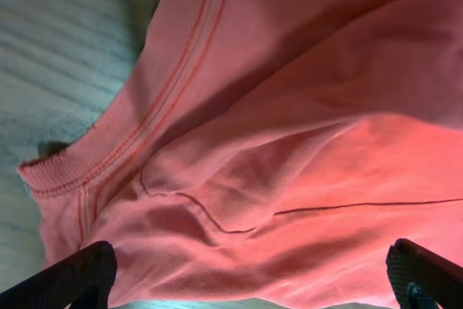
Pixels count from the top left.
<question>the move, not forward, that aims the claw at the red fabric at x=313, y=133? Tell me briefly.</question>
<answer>Approximately 28 mm right and 22 mm up.</answer>
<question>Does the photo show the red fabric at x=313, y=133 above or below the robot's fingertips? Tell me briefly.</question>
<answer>In the photo, the red fabric at x=313, y=133 is above the robot's fingertips.</answer>
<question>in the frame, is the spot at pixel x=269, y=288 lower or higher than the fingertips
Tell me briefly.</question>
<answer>In the frame, the spot at pixel x=269, y=288 appears lower than the fingertips.</answer>
